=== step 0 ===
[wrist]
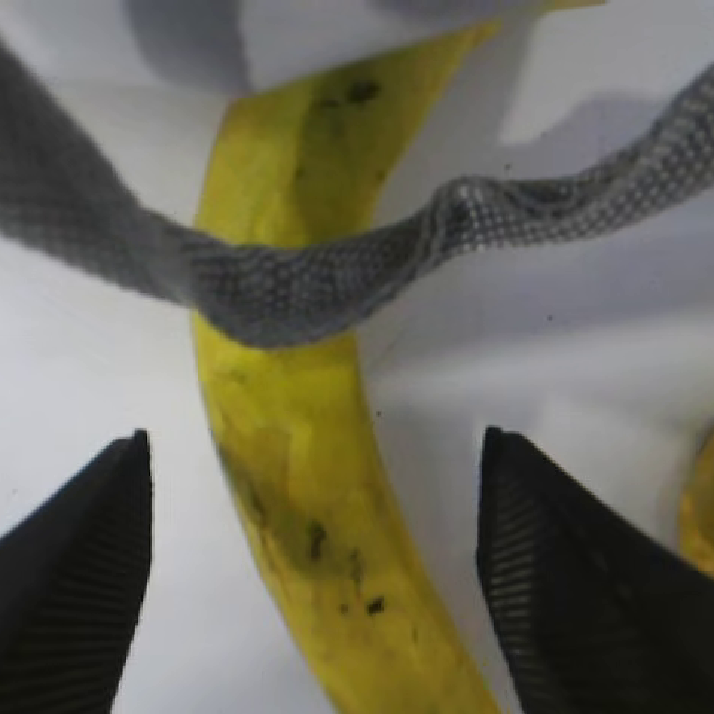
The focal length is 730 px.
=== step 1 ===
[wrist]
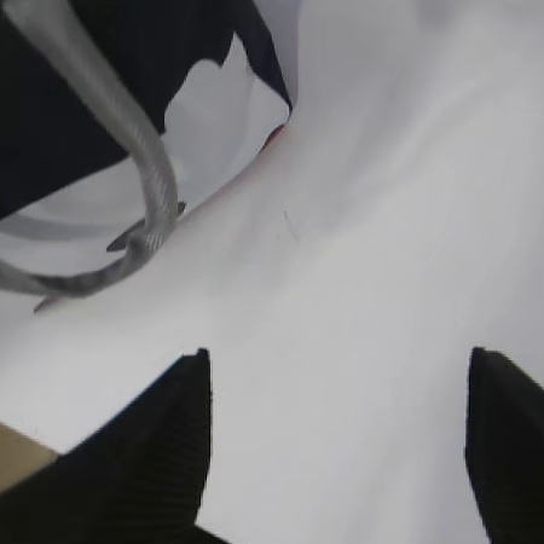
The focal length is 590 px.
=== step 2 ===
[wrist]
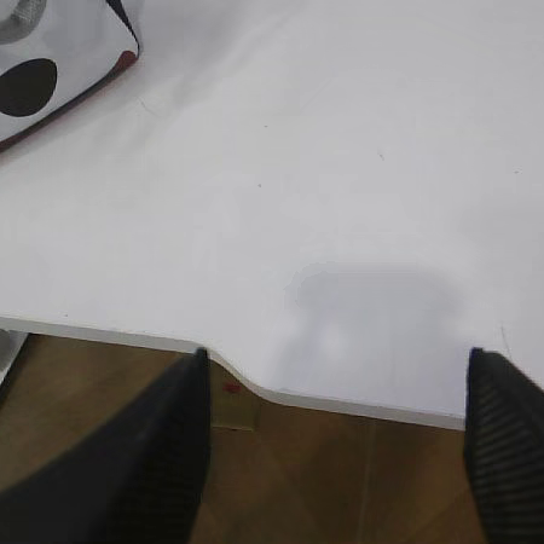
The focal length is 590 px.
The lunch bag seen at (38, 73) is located 16.7 in from the end effector's fingertips.
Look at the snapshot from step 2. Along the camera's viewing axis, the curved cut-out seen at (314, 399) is 13.1 in out.
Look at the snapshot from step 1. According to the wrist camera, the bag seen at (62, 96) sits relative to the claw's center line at 1.5 in up.
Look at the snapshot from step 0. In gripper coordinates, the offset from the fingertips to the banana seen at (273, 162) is 0.3 in left, 1.7 in up and 1.7 in forward.
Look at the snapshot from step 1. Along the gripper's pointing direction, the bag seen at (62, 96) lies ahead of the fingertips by 5.8 in.
